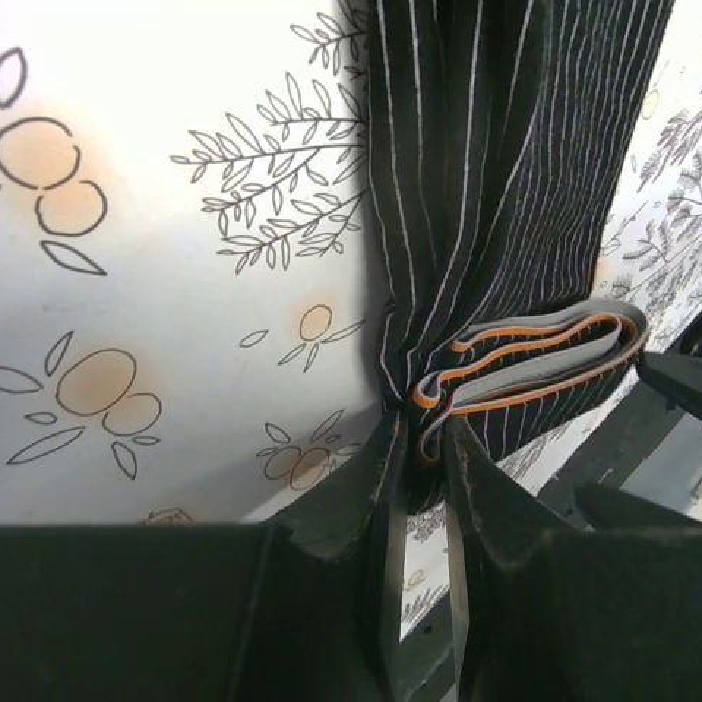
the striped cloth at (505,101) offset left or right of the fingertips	17 millimeters right
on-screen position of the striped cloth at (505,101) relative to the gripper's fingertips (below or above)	above
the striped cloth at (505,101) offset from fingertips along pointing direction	34 millimeters
